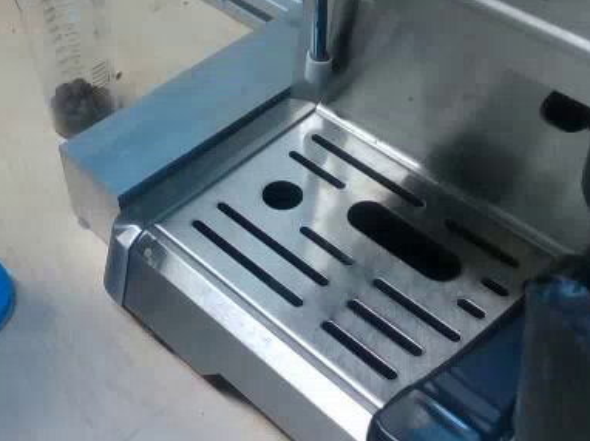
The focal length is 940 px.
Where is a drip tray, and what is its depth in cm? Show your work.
Pixel: (343, 261)
Endpoints: (233, 384), (407, 170)
Size in the image = sqrt((407 - 233)^2 + (384 - 170)^2) = 276 px
Actual size ≈ 13.0 cm
Distance = focal length * actual size / size in the image = 940 * 13.0 / 276 = 44.3 cm
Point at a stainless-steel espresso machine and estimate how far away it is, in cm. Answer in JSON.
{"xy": [323, 210], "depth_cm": 42.8}
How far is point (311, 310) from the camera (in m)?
0.389
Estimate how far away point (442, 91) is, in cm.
40.7
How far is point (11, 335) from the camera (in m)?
0.461
